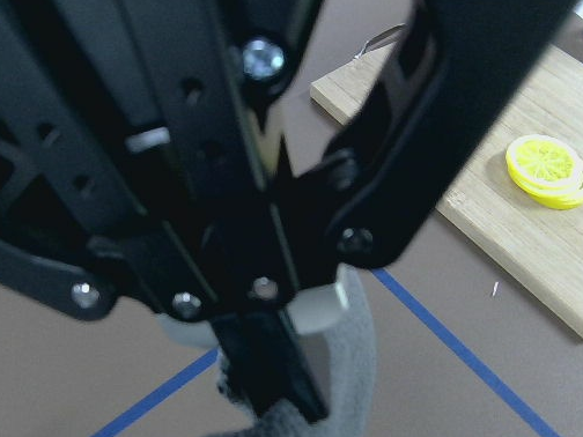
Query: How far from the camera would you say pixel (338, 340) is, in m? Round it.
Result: ~0.16 metres.
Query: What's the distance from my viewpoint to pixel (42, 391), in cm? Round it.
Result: ~37 centimetres.
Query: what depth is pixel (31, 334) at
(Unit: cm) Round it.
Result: ~40 centimetres.
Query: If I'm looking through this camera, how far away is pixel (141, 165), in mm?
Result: ~87 millimetres.
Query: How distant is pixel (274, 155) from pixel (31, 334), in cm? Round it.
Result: ~38 centimetres.
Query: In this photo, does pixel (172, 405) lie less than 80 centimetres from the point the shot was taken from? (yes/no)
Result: Yes.
